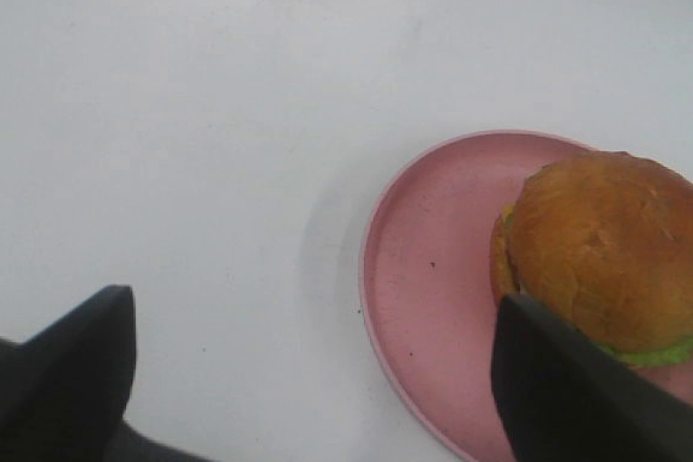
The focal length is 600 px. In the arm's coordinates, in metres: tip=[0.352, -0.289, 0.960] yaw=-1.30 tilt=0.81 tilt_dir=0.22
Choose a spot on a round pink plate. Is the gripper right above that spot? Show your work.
Round pink plate: at (425, 282)
Going straight down, the gripper lands at: (291, 412)
Gap right in the picture: about 0.076 m
Gap up in the picture: about 0.069 m
Picture right, in the arm's axes = (cos(yaw), sin(yaw)) = (cos(-1.30), sin(-1.30)) = (0.267, -0.964)
Picture up, in the arm's axes = (-sin(yaw), cos(yaw)) = (0.964, 0.267)
Move = gap right * picture right + gap up * picture up = 0.076 * (0.267, -0.964) + 0.069 * (0.964, 0.267) = (0.087, -0.055) m
New position = tip + move = (0.352, -0.289) + (0.087, -0.055) = (0.439, -0.344) m
Length of the move = sqrt(0.087^2 + (-0.055)^2) = 0.103 m
Lined up (within 0.02 m)? 0.103 >= 0.02, so no
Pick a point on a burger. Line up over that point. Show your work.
Burger: at (607, 252)
Going straight down, the gripper lands at: (291, 412)
Gap right in the picture: about 0.133 m
Gap up in the picture: about 0.057 m
Picture right, in the arm's axes = (cos(yaw), sin(yaw)) = (cos(-1.30), sin(-1.30)) = (0.267, -0.964)
Picture up, in the arm's axes = (-sin(yaw), cos(yaw)) = (0.964, 0.267)
Move = gap right * picture right + gap up * picture up = 0.133 * (0.267, -0.964) + 0.057 * (0.964, 0.267) = (0.090, -0.113) m
New position = tip + move = (0.352, -0.289) + (0.090, -0.113) = (0.442, -0.402) m
Length of the move = sqrt(0.090^2 + (-0.113)^2) = 0.144 m
Lined up to begin with (within 0.02 m)? 0.144 >= 0.02, so no
